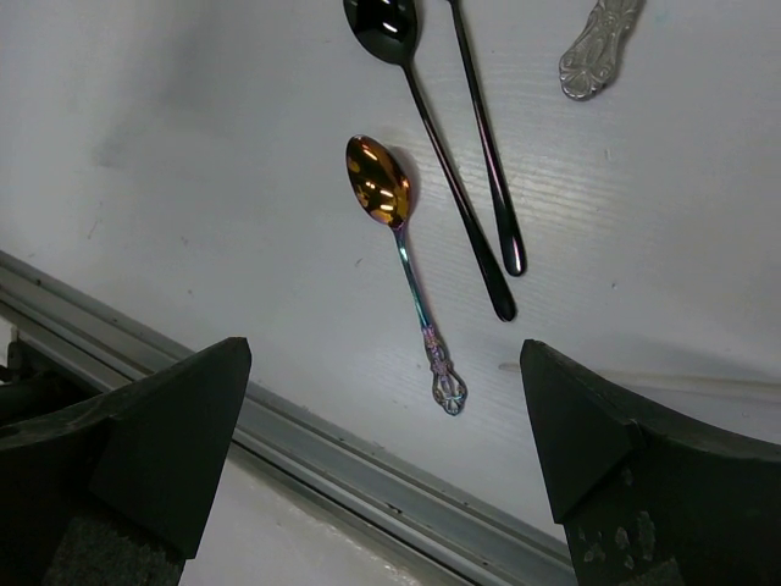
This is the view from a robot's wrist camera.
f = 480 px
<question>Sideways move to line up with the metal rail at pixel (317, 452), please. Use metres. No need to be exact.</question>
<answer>Approximately 0.05 m left.</answer>
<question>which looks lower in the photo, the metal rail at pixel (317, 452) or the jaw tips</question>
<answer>In the photo, the metal rail at pixel (317, 452) appears lower than the jaw tips.</answer>
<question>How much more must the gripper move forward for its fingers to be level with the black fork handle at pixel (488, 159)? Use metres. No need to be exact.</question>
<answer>0.13 m along the approach axis.</answer>
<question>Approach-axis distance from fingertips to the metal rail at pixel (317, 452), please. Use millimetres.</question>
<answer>That'd be 48 mm.</answer>
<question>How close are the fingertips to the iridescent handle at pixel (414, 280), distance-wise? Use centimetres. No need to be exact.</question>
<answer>Estimated at 13 cm.</answer>
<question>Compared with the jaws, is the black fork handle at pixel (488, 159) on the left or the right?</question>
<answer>Right, I think.</answer>
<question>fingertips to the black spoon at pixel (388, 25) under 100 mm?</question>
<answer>no</answer>
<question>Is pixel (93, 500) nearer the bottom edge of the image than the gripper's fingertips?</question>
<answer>Yes.</answer>
